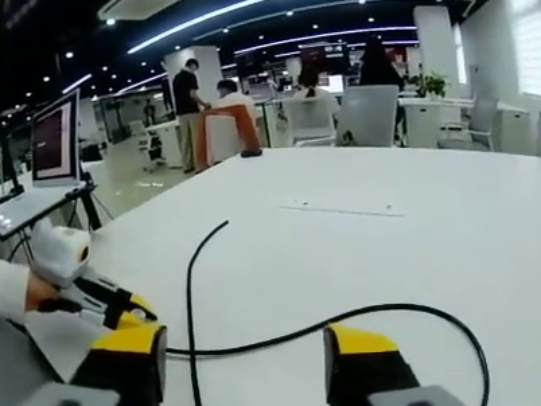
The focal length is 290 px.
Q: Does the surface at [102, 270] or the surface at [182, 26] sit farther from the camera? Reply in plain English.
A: The surface at [182, 26], I'd say.
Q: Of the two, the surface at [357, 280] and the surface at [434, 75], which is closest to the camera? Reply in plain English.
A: The surface at [357, 280] is nearer the lens.
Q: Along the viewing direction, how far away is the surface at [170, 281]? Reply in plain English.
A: Roughly 17.7 inches from the viewpoint.
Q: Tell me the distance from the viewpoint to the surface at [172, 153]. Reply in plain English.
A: 157.7 inches.
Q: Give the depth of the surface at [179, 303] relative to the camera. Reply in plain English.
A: It's roughly 15.6 inches from the lens.
